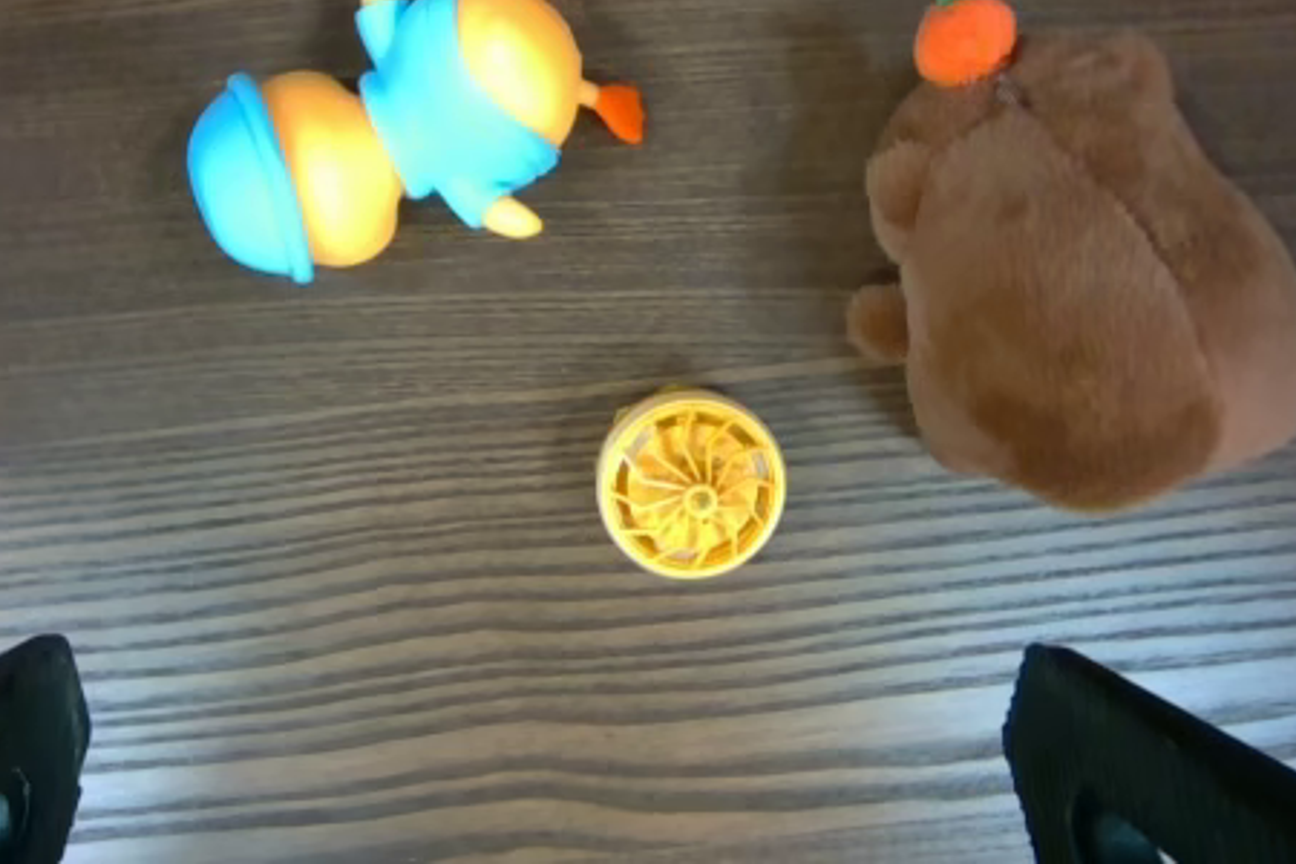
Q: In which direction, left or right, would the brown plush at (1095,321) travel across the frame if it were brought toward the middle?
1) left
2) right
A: 1) left
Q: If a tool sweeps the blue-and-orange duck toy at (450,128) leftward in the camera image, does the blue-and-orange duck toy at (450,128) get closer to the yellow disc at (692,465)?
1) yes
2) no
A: 2) no
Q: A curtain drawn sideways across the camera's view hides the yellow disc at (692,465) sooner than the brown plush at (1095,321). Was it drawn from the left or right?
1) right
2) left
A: 2) left
